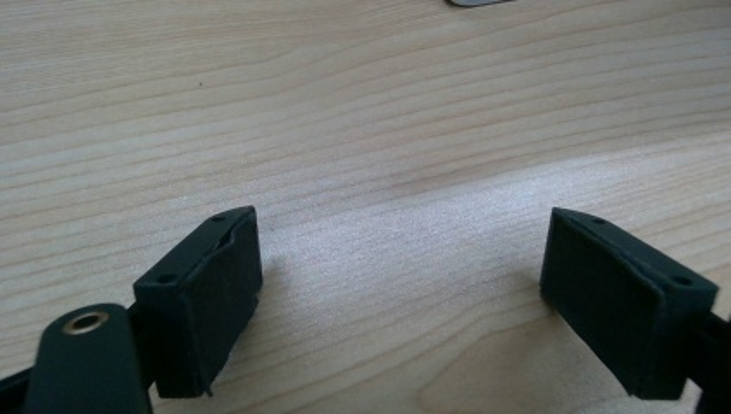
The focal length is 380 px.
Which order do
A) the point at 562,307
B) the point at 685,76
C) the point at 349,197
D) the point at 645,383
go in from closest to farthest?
the point at 645,383 → the point at 562,307 → the point at 349,197 → the point at 685,76

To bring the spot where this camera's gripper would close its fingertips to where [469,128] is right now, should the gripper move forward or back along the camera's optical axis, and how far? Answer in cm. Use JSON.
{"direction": "forward", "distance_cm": 1.8}

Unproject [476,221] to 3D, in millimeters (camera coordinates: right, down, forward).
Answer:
(34, 4, 114)

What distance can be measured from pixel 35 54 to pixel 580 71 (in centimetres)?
21.5

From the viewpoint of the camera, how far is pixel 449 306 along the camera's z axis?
0.102 meters

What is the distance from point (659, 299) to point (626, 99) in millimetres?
108

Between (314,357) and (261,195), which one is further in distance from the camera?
(261,195)

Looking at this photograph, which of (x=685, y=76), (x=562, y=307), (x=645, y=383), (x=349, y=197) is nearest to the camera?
(x=645, y=383)

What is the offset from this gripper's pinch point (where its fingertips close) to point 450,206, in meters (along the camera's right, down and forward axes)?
(0.017, -0.008, 0.003)

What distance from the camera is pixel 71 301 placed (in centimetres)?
10.2

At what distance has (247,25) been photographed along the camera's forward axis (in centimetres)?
15.7

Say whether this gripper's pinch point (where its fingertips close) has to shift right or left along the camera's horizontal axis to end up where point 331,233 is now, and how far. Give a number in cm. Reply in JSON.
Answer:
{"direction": "left", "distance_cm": 2.0}

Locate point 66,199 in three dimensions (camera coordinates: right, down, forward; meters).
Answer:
(-0.094, -0.003, 0.117)

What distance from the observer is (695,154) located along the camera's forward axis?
126 mm

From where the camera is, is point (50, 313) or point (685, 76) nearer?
point (50, 313)

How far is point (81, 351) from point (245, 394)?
4.7cm

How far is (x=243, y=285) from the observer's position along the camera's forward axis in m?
0.081

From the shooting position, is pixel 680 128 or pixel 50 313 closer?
pixel 50 313

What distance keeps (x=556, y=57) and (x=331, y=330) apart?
5.32 inches

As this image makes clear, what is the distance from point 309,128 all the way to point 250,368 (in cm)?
7.8

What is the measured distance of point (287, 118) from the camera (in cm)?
13.3

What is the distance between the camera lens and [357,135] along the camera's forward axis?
0.424 ft

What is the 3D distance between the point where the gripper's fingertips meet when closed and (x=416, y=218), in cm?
0.7

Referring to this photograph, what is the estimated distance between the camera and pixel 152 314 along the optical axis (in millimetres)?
61

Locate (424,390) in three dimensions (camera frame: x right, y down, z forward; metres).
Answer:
(0.015, 0.045, 0.092)

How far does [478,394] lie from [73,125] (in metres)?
0.156

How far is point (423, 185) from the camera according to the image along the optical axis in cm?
12.0
